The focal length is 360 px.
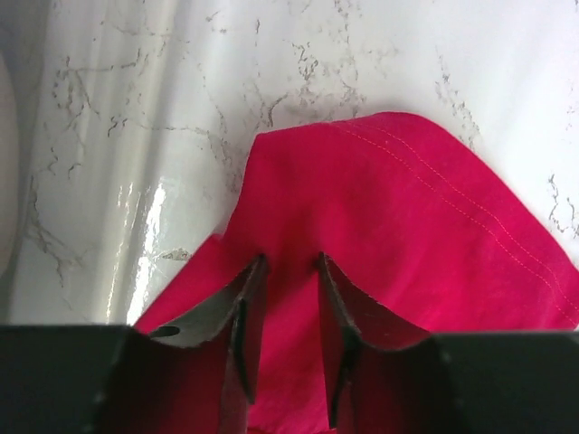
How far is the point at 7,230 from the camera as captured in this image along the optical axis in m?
0.130

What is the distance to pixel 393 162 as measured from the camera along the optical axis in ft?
0.464

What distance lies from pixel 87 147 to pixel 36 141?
0.056 ft

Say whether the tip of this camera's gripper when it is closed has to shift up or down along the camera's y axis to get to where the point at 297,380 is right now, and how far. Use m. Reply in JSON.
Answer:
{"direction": "down", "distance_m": 0.052}

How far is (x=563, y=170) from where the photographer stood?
171mm

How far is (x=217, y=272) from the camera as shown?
0.144 meters

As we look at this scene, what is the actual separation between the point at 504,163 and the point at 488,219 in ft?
0.093

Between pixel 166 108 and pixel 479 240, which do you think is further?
pixel 479 240

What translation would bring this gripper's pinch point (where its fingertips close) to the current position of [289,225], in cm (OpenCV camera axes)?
(0.0, -1.6, -0.8)

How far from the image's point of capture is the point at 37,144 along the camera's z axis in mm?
128

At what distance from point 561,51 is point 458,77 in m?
0.051

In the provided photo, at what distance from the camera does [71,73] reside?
0.125 metres

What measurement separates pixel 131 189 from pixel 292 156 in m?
0.064

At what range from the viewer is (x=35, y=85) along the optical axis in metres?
0.124

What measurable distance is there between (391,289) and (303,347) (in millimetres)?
46

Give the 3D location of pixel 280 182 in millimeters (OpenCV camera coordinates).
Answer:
(-6, -14, 137)

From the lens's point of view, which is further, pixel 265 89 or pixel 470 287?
pixel 470 287

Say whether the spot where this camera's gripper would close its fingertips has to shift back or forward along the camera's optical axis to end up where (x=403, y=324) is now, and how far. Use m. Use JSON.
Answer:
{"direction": "back", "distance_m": 0.072}

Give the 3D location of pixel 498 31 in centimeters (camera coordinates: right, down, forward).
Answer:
(8.7, -8.0, 15.0)

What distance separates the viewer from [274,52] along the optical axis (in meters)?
0.135

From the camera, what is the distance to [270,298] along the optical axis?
14.7 centimetres

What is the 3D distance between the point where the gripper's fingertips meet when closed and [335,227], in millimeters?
24

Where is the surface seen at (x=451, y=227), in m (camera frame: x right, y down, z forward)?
(0.070, 0.004, 0.157)

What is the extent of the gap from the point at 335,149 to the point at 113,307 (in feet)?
0.366
